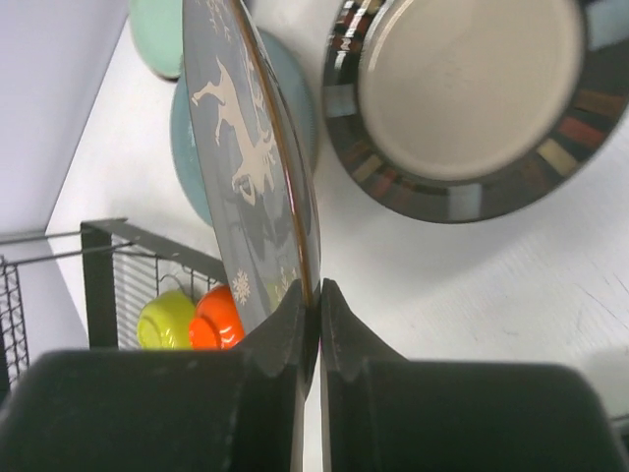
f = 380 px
how far away is the spot at (x=47, y=266) from the camera in this shot
No need to be exact. Tell me briefly. -> 95 centimeters.
Measure how far the spot at (x=200, y=230) and the spot at (x=252, y=260) are from each other. No need to be exact. Tell me briefly. -> Straight line: 34 centimeters.
dist the spot at (x=589, y=381) to the spot at (x=47, y=266)? No need to be exact. Answer in a sentence. -> I'd say 115 centimeters.
distance camera the spot at (x=589, y=381)
No need to be exact. Answer in a sentence. -> The spot at (x=589, y=381) sits about 3 centimeters away.
